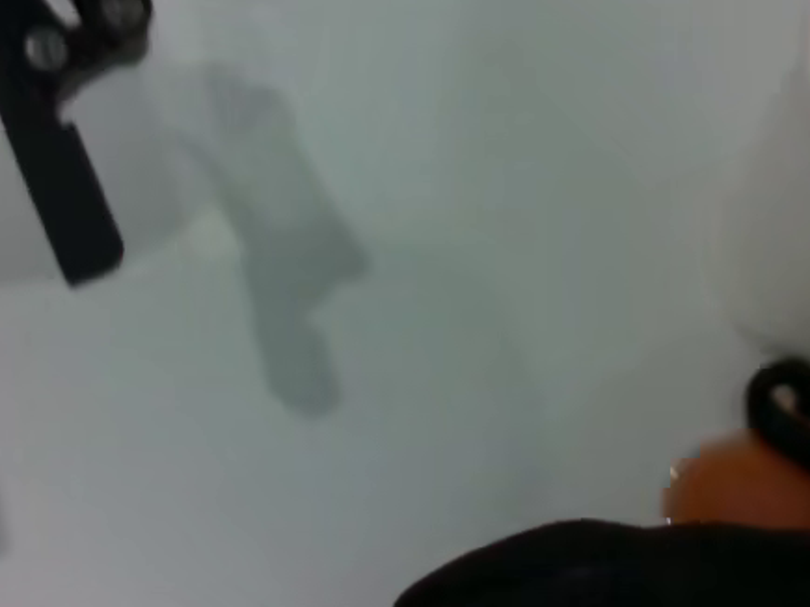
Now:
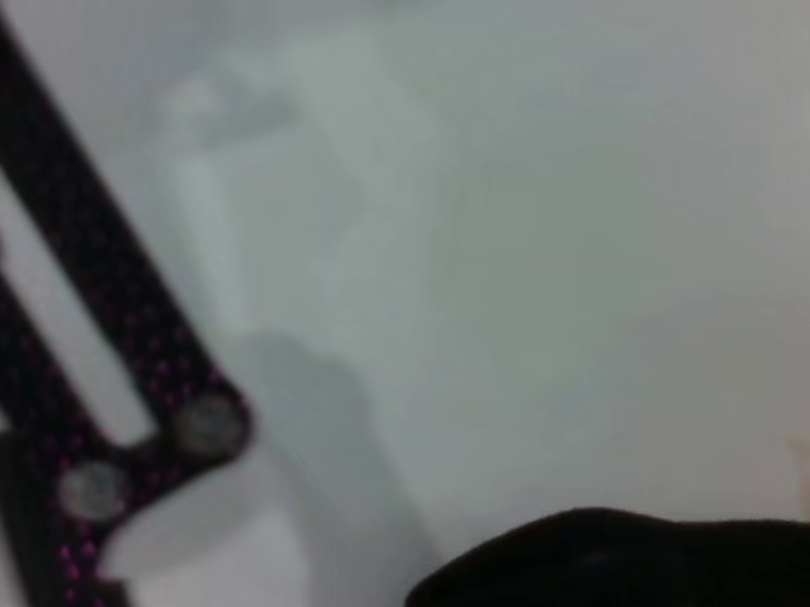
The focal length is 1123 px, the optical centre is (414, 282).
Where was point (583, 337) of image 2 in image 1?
[475, 163]
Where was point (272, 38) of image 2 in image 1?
out of view
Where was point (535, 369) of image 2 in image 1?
[433, 190]
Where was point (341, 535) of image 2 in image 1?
[271, 323]
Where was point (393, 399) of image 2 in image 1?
[314, 215]
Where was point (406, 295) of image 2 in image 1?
[325, 129]
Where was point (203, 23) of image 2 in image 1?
out of view
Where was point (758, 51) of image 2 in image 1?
out of view
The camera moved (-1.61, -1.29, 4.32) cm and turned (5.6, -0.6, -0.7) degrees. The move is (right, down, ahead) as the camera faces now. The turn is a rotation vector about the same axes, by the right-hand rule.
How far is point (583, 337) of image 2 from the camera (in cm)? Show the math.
Same point in image 1: (475, 163)
Lens distortion: small
Corrected for the turn = (475, 163) rotated by (-5.6, 0.6, 0.7) degrees = (487, 274)
Shift in x = 487 − 583 = -96 px
Pixels from centre = 487 − 414 = 73 px
Depth = (focal length × move right − pixels from centre × move ahead) ÷ shift = (1123 × (-1.61) − 73 × 4.32) ÷ (-96) = (-1808.03 − 315.36) ÷ (-96) = -2123.39 ÷ (-96) = 22.1 cm
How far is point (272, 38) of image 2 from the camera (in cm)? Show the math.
Same point in image 1: out of view, so can't triangulate
Depth by eye ≈ 24.4 cm
